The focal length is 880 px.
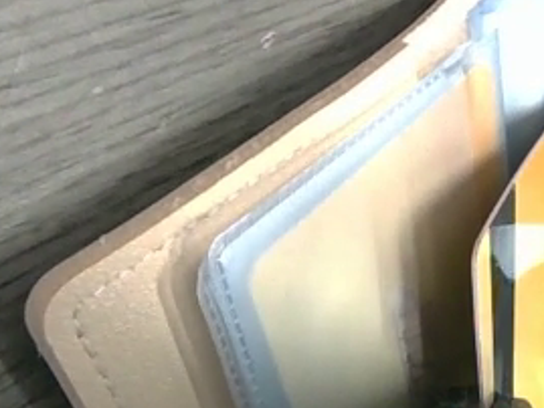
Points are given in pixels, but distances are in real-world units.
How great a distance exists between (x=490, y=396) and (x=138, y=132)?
7.0 cm

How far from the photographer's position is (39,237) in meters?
0.10

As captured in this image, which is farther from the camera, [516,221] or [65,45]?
[516,221]

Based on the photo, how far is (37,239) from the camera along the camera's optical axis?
3.74 inches

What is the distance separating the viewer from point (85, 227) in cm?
9.9

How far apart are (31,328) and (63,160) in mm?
17

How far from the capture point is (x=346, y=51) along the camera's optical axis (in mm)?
121

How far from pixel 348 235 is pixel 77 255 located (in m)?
0.04

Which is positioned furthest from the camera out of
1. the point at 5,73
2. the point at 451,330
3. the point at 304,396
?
the point at 451,330

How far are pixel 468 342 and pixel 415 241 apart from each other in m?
0.03

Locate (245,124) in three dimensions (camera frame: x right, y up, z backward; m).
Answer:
(-0.002, 0.009, -0.111)

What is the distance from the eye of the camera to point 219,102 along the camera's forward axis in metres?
0.11

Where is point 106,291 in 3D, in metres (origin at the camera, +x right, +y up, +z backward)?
(-0.017, -0.009, -0.098)

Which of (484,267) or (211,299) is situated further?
(484,267)

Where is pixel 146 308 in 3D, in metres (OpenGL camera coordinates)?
(-0.013, -0.011, -0.100)

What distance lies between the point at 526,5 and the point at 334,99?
4.2 cm

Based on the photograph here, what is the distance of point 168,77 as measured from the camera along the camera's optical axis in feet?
0.33

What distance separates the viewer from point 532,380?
154mm

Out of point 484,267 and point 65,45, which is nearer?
point 65,45

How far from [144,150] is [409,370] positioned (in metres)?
0.06

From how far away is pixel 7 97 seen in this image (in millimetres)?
90

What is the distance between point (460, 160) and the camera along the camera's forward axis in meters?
0.14

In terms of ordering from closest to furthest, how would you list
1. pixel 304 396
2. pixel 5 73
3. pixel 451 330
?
pixel 5 73 → pixel 304 396 → pixel 451 330
